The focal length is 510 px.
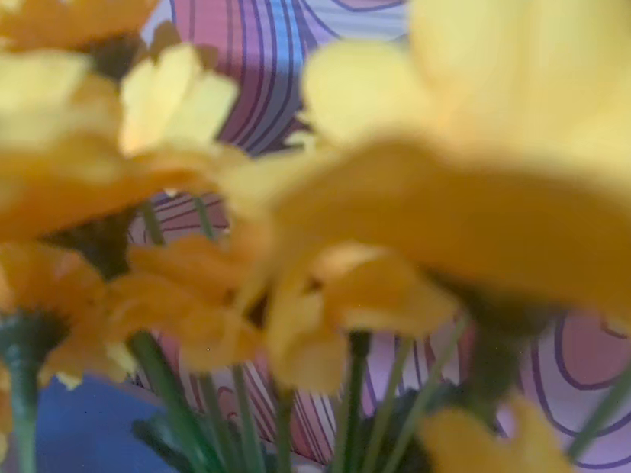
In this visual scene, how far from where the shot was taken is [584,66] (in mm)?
63

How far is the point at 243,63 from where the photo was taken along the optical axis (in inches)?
16.12

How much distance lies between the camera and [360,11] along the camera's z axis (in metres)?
0.375

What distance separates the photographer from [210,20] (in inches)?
16.20

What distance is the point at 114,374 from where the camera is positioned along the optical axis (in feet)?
0.316

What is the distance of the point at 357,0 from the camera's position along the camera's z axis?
0.375 metres

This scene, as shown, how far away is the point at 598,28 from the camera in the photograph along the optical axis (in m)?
0.063

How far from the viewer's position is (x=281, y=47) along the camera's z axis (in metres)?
0.398
